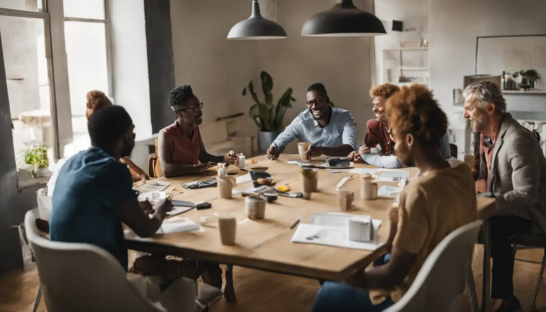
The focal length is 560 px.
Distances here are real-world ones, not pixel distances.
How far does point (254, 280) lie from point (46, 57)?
237 centimetres

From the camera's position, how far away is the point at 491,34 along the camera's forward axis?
21.0ft

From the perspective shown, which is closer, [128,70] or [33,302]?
[33,302]

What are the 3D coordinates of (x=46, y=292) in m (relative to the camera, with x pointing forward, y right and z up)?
(2.02, -0.81, -0.49)

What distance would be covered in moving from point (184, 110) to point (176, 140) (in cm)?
20

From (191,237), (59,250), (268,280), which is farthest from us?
(268,280)

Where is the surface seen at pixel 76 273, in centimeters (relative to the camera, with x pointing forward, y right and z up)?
(186, -65, -39)

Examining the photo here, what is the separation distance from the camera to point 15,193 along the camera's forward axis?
397 cm

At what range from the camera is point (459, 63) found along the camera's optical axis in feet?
21.8

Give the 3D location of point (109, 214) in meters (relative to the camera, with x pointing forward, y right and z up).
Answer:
(2.17, -0.63, -0.22)

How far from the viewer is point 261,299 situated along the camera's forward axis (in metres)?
3.38

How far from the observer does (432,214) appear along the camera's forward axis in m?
1.86

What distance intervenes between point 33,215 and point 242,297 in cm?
153

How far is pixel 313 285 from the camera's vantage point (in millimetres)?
3553

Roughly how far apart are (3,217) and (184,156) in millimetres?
1358

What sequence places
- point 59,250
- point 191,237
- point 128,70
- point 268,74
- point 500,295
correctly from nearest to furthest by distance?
point 59,250, point 191,237, point 500,295, point 128,70, point 268,74

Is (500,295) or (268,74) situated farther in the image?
(268,74)

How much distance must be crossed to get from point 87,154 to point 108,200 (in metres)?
0.22

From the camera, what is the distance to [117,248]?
87.5 inches

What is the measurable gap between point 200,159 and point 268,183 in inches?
40.8

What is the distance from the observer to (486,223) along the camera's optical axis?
2.84m

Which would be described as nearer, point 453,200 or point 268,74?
point 453,200

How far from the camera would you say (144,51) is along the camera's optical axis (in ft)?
16.9
